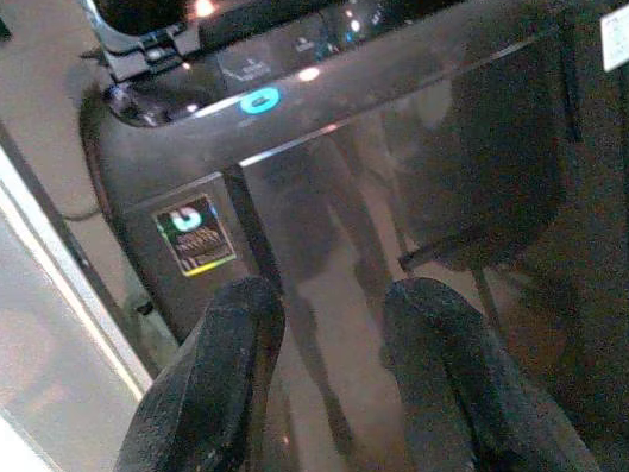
nearer the camera? the spot at column 162, row 419 or the spot at column 494, row 239
[a] the spot at column 494, row 239 [b] the spot at column 162, row 419
b
nearer the camera? the spot at column 162, row 382 or the spot at column 620, row 106
[a] the spot at column 162, row 382 [b] the spot at column 620, row 106
a
nearer the camera? the spot at column 427, row 258 or the spot at column 426, row 458
[a] the spot at column 426, row 458 [b] the spot at column 427, row 258
a
depth from camera for the spot at column 608, row 18
[a] 15.4 centimetres [b] 25.1 centimetres [c] 40.7 centimetres
c
If I drew a straight line from the spot at column 427, row 258 to the spot at column 426, row 458, how long would it be?
[a] 67.9 centimetres [b] 34.9 centimetres
b
I'm wondering how far the spot at column 162, row 419 is from the spot at column 162, row 382.
0.7 centimetres
